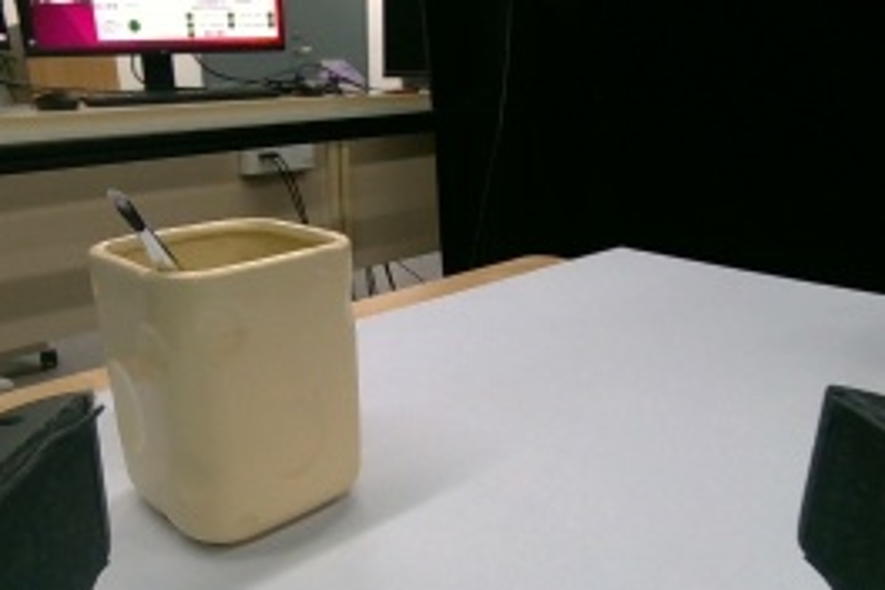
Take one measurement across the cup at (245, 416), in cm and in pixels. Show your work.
Physical size ≈ 13.3 cm
Edge pixels: (213, 221), (265, 532)
Size in pixels = √((265 - 213)² + (532 - 221)²) = 315 px
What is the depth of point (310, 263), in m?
0.258
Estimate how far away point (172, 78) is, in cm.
180.2
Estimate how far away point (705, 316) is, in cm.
51.6
